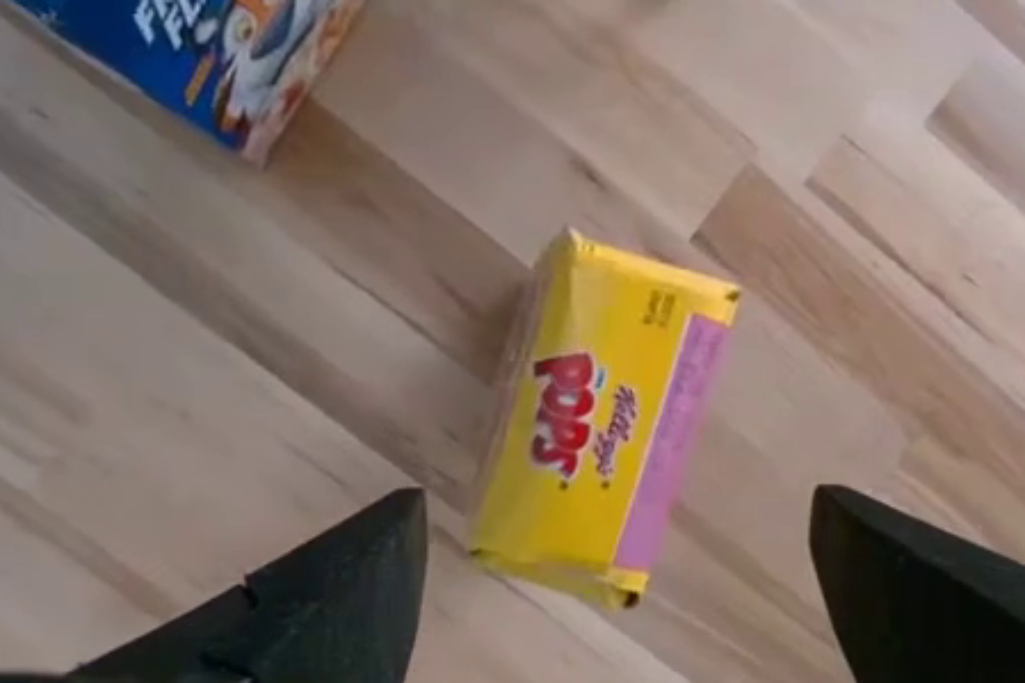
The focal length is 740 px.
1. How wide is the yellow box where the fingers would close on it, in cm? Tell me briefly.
Width-wise, the yellow box comes in at 3.9 centimetres.
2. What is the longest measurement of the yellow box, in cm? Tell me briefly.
The maximum extent of the yellow box is roughly 7.1 centimetres.
